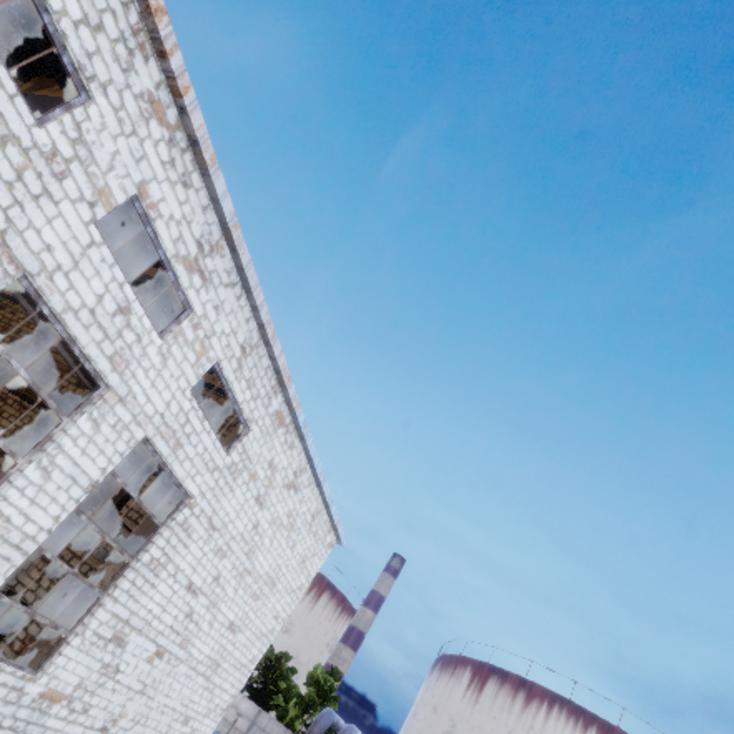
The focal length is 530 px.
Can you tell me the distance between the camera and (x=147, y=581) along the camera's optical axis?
1315cm

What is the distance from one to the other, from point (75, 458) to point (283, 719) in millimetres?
34998

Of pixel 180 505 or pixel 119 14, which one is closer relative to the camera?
pixel 119 14

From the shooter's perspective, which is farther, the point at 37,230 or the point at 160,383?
the point at 160,383

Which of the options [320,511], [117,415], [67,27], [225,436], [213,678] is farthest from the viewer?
[320,511]

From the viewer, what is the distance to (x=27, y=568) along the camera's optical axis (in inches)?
542

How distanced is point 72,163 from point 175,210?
2267 millimetres

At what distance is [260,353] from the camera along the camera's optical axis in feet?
47.7

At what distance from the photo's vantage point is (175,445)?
41.5 feet

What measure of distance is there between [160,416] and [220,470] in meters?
3.14

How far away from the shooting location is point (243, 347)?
13.8 meters

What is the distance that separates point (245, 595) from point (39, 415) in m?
9.48

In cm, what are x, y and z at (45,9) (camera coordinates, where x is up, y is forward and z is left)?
(514, 785, 469)

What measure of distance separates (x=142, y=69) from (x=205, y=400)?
33.5 feet

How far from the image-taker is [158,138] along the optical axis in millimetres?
9965

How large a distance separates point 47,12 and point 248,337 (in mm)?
7583

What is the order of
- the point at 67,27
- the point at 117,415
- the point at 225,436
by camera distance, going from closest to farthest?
1. the point at 67,27
2. the point at 117,415
3. the point at 225,436

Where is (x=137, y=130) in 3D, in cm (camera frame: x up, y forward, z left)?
(415, 954, 412)

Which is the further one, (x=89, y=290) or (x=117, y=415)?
(x=117, y=415)

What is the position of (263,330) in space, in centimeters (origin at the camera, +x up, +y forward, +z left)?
(92, 1402, 280)

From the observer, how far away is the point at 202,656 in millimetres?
16526

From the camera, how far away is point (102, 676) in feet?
41.6

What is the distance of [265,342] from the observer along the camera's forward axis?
14409 mm
